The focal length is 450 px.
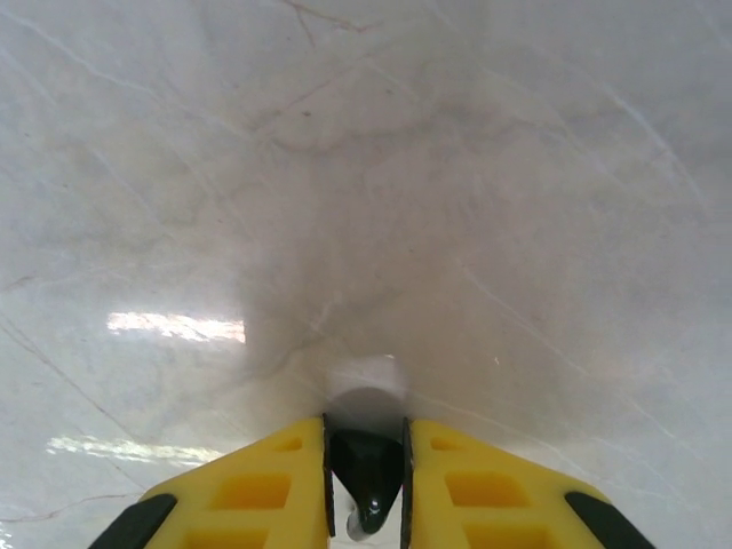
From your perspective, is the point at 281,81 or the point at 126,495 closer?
the point at 281,81

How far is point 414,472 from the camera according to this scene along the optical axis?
0.07 m

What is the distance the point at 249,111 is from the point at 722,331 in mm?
91

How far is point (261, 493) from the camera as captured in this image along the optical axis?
0.229 feet

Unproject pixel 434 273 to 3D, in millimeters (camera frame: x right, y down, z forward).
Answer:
(13, 0, 78)

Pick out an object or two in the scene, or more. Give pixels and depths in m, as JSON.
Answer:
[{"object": "small black earbud", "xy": [368, 469], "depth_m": 0.087}, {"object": "marble table", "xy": [459, 206], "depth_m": 0.072}]

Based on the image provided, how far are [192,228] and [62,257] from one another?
0.081 ft

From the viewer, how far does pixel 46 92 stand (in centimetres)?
6.6

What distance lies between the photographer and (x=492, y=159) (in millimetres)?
69

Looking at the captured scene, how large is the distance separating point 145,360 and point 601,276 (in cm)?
8.5

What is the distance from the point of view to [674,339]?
0.271 feet

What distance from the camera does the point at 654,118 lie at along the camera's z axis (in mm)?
66

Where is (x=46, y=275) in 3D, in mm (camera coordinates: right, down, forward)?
(-56, 0, 79)

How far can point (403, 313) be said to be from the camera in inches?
3.20

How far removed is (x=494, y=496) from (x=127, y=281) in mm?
71

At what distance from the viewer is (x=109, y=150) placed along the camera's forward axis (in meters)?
0.07

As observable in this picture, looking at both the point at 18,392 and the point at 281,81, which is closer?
the point at 281,81

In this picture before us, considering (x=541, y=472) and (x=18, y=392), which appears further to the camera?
(x=18, y=392)
